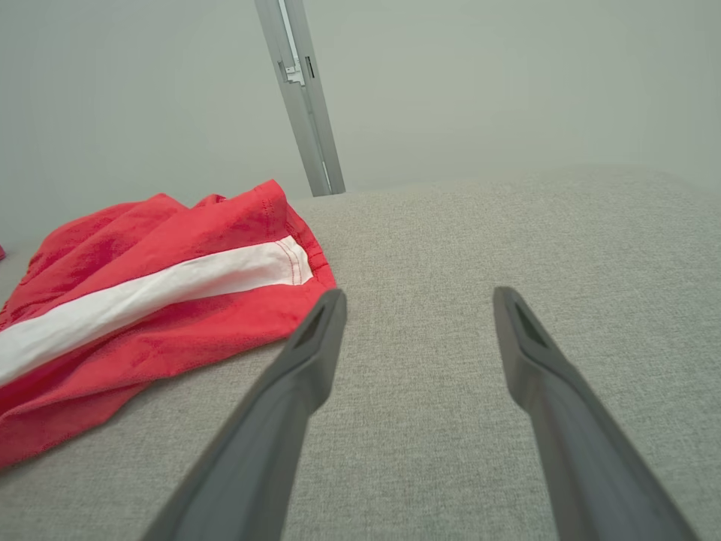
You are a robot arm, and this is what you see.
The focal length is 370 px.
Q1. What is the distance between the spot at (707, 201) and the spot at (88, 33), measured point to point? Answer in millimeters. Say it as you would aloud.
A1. Nine hundred fifty-five millimetres.

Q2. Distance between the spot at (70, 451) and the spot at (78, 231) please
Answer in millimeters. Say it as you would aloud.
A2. One hundred sixty-two millimetres.

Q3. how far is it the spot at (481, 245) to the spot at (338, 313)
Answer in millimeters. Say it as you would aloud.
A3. Two hundred thirty-seven millimetres.

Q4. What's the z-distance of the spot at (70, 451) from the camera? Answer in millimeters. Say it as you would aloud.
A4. Two hundred twenty-six millimetres.

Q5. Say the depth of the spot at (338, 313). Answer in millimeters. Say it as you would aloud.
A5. One hundred millimetres.

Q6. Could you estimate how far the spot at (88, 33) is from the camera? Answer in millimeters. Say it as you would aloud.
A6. Six hundred eighty-four millimetres.

